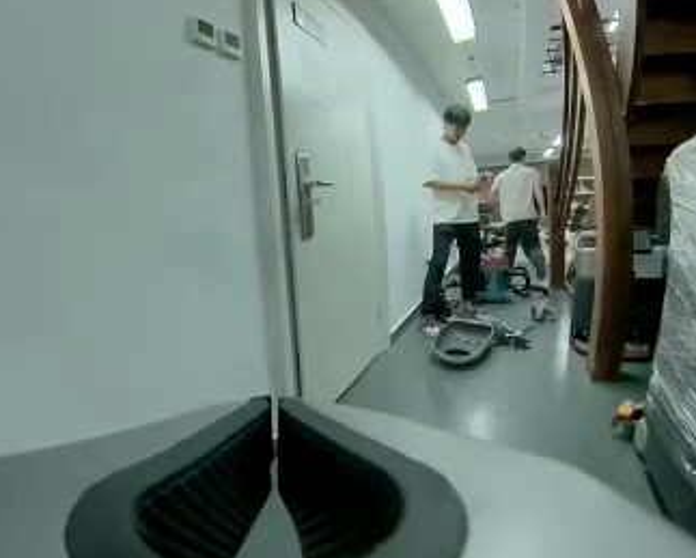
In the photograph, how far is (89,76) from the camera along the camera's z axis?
19.05 inches

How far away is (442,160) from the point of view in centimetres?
251.4

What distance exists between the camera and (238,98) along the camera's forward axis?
3.035ft

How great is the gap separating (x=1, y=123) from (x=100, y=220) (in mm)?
290

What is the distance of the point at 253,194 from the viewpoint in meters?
1.029

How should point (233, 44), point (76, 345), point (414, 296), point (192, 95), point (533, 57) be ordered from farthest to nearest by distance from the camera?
point (533, 57), point (414, 296), point (233, 44), point (192, 95), point (76, 345)

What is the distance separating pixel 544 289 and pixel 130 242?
12.593 feet

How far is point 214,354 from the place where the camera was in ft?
3.034

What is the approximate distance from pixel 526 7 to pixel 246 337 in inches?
140.98

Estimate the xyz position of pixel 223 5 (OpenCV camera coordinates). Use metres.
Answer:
(-0.380, -0.925, 0.814)

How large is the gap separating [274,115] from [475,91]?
11.759 ft

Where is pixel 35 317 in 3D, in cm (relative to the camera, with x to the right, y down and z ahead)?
(-58.7, 9.9, 45.2)

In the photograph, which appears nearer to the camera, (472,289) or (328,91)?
(328,91)

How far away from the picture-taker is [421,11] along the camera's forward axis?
7.942 feet

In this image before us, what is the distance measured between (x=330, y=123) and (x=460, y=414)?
1.505 metres

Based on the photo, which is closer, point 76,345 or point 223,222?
point 76,345

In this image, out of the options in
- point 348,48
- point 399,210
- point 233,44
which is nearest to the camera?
point 233,44

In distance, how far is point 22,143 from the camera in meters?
0.386

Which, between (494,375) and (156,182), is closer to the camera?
(156,182)

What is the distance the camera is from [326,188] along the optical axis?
144.7cm

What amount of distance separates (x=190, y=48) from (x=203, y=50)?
0.178 feet

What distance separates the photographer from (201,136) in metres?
0.806

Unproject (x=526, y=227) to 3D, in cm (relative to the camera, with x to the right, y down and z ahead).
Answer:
(179.7, -46.8, 317.8)
